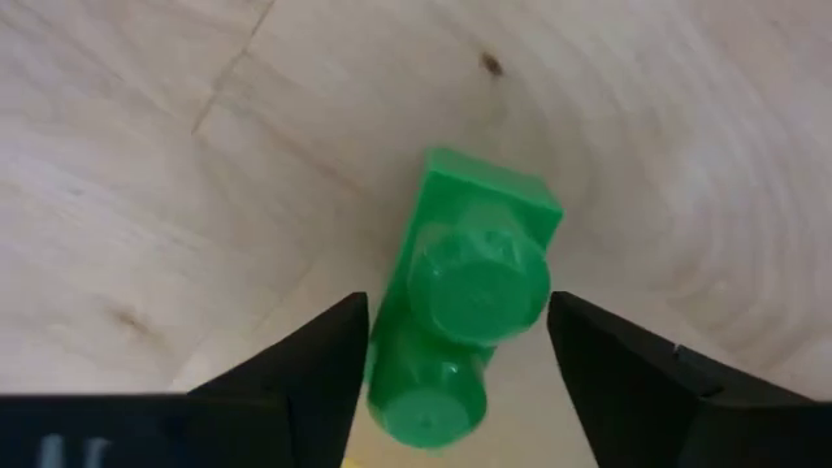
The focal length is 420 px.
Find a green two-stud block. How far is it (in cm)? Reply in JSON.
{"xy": [462, 287], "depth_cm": 8.1}
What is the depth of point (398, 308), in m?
0.101
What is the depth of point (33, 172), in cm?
11.4
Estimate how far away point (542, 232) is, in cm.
9.5
